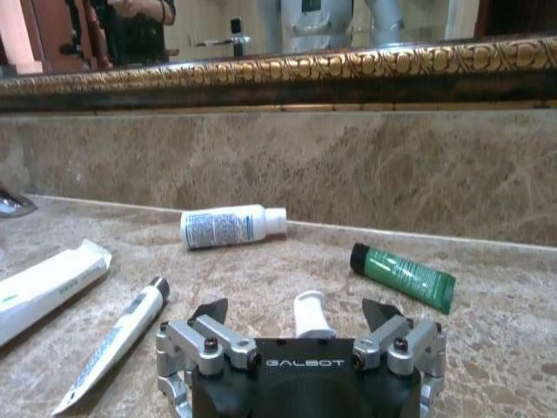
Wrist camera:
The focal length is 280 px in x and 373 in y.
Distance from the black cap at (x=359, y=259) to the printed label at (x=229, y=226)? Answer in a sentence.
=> Measured in 3D, the distance from the printed label at (x=229, y=226) to the black cap at (x=359, y=259) is 165 millimeters.
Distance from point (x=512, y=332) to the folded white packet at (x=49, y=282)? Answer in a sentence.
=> Measured in 3D, the distance from the folded white packet at (x=49, y=282) to point (x=512, y=332) is 438 millimeters.
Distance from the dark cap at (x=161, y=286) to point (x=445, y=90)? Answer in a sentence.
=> Measured in 3D, the distance from point (x=445, y=90) to the dark cap at (x=161, y=286) is 357 millimeters.
